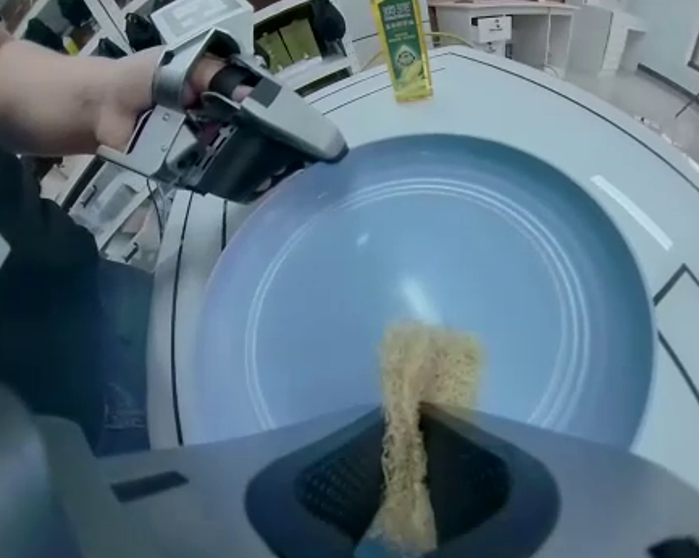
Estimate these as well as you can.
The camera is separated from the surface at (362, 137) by 253 millimetres.
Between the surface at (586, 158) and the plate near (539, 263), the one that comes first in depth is the plate near (539, 263).
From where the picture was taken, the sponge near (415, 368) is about 92 millimetres away.
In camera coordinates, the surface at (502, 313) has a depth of 112 millimetres.
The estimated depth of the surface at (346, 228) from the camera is 175 millimetres.
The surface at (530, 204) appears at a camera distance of 124 millimetres.
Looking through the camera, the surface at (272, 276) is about 182 millimetres away.
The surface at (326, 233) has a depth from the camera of 179 millimetres.
